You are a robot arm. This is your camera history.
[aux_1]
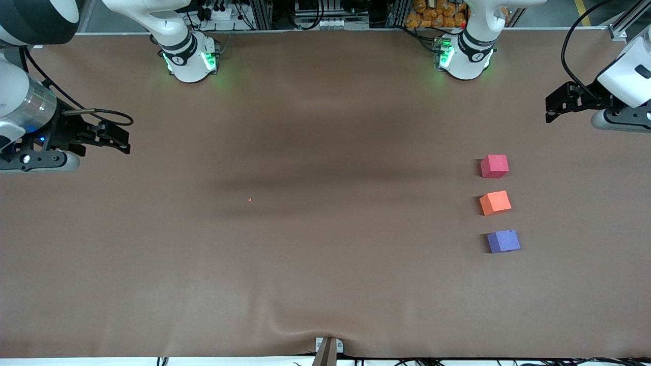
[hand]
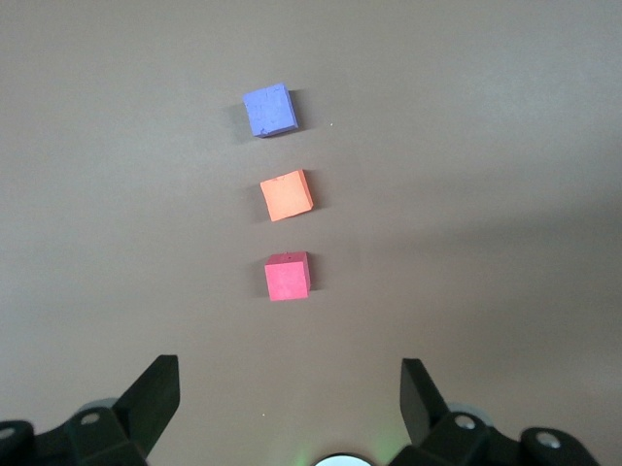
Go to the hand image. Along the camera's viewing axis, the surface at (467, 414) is 10.8cm out.
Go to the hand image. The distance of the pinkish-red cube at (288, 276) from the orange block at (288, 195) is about 12.3cm.
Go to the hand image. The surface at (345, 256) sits 62.7cm from the camera.
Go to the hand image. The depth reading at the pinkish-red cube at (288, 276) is 57.8cm.
